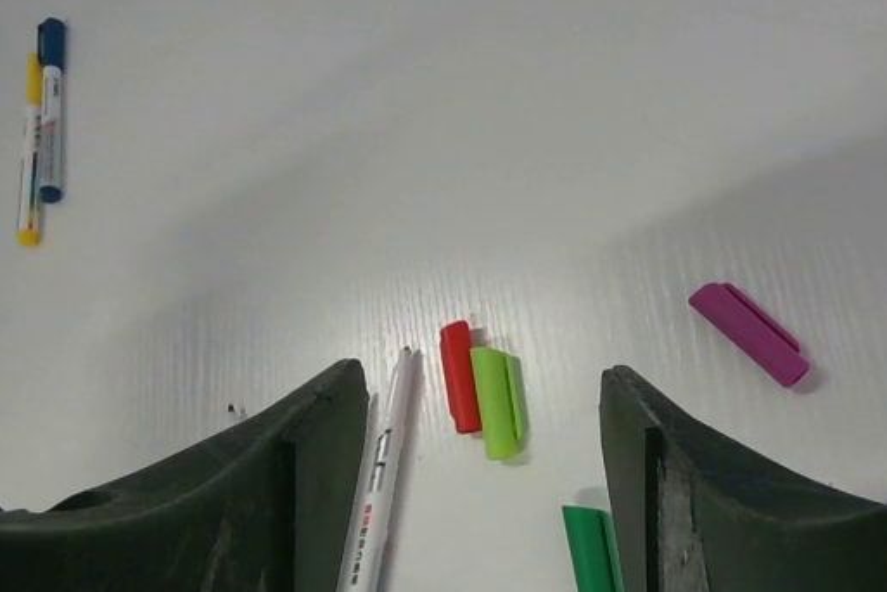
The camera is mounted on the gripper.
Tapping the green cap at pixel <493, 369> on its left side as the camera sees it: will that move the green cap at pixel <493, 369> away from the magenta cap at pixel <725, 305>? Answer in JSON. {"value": "no"}
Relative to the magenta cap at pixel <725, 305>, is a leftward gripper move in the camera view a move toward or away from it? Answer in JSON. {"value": "away from"}
